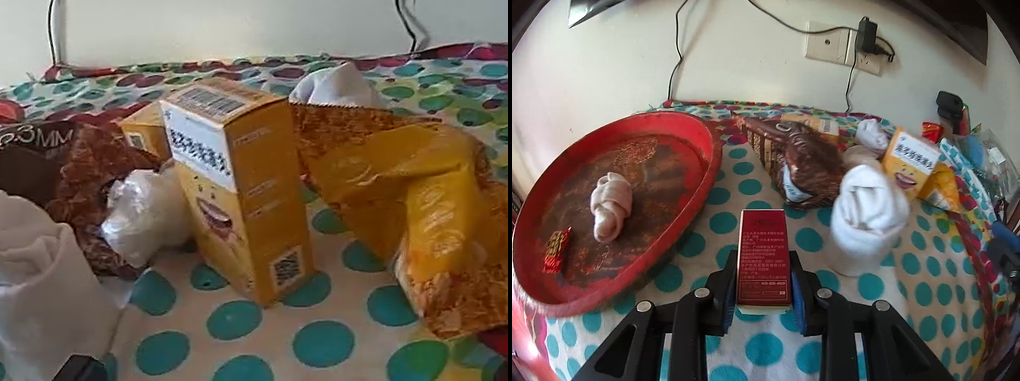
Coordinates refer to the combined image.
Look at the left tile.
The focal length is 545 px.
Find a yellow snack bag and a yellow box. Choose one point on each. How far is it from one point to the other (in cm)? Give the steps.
Yellow snack bag: at (443, 219), depth ≈ 18.5 cm
Yellow box: at (243, 195), depth ≈ 19.9 cm
Difference across the image ≈ 7.1 cm
Depth difference = 19.9 - 18.5 = 1.4 cm
Distance = √(difference across the image² + depth difference²) = √(7.1² + 1.4²) = 7.2 cm
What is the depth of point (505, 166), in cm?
28.8
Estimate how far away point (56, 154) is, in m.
0.254
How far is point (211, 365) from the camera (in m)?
0.208
